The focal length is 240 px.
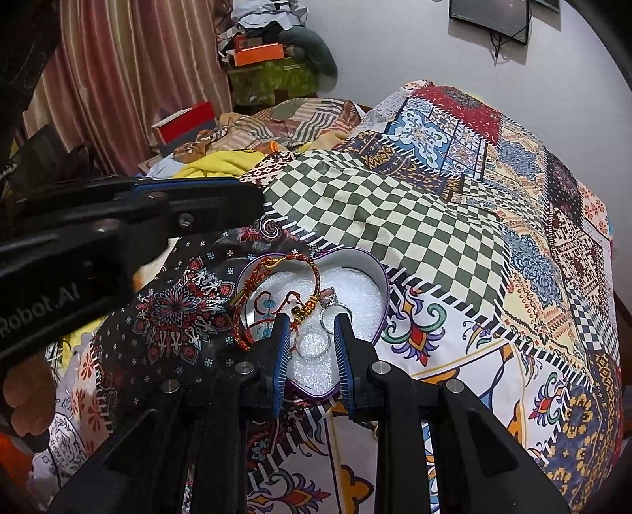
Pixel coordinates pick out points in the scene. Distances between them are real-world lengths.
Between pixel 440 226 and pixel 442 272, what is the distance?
52mm

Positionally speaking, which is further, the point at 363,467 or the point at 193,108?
the point at 193,108

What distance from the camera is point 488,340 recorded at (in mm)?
130

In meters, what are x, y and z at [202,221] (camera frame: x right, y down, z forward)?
(-0.035, -0.013, 0.075)

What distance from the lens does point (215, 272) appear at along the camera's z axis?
19.9 cm

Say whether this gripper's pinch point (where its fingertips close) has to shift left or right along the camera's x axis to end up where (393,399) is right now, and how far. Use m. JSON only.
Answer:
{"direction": "right", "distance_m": 0.024}

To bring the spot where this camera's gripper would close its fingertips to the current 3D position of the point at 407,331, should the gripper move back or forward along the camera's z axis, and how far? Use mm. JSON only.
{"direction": "forward", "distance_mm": 27}

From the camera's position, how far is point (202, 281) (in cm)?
19.2

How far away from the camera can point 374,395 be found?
68 millimetres

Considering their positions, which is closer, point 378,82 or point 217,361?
point 217,361

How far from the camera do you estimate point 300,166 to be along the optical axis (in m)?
0.257

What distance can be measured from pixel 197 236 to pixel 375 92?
59.14 inches

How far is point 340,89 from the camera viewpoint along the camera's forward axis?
4.395 feet

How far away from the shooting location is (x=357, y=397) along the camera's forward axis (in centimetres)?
6.8

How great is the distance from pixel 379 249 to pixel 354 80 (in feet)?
5.098

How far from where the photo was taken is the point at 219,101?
4.394ft

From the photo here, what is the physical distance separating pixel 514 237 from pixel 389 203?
7.01 inches

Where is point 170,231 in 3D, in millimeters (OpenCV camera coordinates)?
(-41, -9, 65)

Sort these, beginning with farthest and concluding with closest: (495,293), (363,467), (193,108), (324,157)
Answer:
(193,108)
(324,157)
(495,293)
(363,467)

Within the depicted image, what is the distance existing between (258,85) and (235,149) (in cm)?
89.1

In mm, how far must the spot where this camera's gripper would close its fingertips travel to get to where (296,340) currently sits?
22

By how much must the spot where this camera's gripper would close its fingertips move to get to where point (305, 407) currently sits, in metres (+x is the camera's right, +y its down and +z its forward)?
(-0.002, 0.059, 0.011)

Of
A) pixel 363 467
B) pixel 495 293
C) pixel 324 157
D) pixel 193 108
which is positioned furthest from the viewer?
pixel 193 108

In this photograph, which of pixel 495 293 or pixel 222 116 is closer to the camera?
pixel 495 293

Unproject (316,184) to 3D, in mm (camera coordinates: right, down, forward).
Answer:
(9, -81, 249)

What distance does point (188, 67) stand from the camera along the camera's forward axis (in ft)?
3.537

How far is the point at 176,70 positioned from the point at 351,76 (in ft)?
3.753
